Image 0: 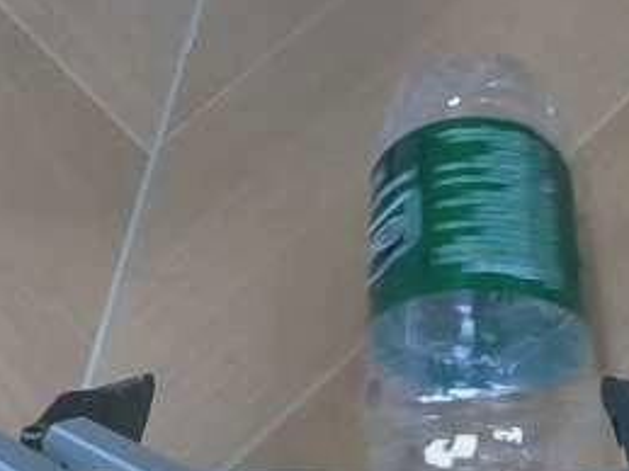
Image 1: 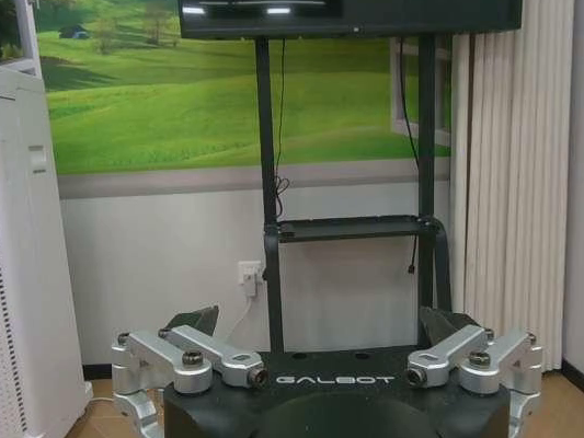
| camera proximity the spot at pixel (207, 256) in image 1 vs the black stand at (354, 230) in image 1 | black stand at (354, 230) in image 1 |
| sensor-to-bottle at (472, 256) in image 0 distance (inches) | 10 |
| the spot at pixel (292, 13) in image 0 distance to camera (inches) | 16 |
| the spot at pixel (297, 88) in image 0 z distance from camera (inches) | 15 |
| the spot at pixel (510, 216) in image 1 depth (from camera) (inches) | 54 |
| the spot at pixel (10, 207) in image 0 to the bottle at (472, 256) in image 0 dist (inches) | 9 |
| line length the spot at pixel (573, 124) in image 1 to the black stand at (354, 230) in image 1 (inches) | 32 |
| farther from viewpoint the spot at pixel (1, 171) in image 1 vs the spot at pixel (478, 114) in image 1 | spot at pixel (478, 114) in image 1 |
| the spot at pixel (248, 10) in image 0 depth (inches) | 17 |
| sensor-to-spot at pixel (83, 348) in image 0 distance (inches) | 14 |
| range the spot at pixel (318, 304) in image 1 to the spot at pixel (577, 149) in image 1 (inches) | 40 |
